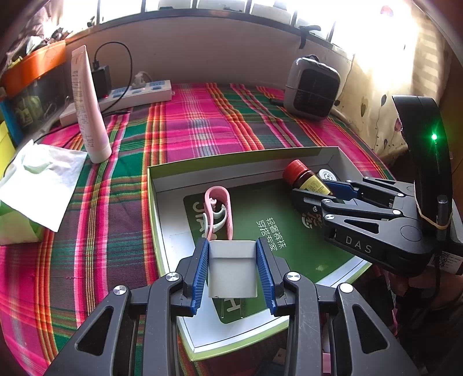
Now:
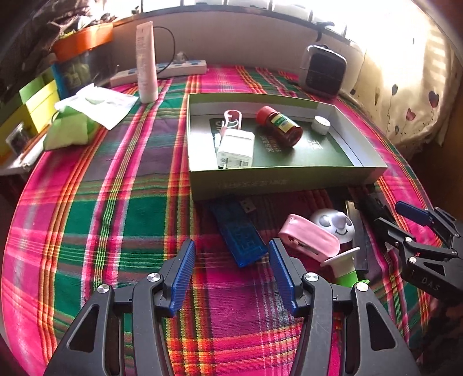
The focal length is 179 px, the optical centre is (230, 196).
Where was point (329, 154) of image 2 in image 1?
hidden
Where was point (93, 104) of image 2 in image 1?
[34, 174]
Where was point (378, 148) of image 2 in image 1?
hidden
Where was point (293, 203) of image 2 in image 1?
hidden
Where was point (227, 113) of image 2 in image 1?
[209, 195]
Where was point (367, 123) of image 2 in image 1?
[360, 147]
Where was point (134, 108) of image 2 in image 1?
[84, 174]
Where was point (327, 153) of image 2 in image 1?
hidden
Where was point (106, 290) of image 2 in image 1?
on the gripper
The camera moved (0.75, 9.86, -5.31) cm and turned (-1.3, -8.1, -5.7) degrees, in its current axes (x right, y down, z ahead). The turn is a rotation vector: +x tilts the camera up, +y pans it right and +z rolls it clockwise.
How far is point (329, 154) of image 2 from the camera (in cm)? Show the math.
In image 1: hidden, so can't triangulate
Depth ≈ 20.8 cm
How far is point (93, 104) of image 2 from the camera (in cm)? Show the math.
In image 1: (34, 174)
Lens distortion: too large to triangulate
Depth ≈ 19.7 cm
